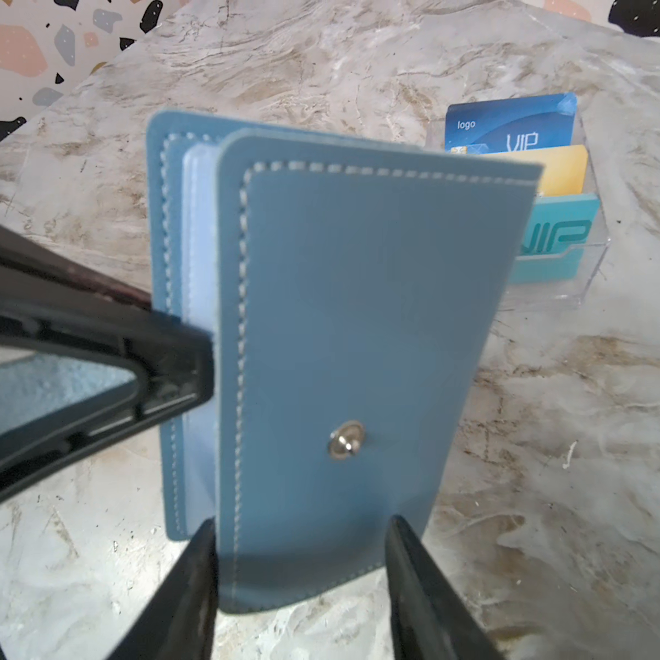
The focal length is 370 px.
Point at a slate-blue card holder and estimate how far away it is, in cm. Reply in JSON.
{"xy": [345, 342], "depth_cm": 7.1}
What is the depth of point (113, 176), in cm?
37.9
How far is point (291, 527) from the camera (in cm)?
8.5
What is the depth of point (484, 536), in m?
0.21
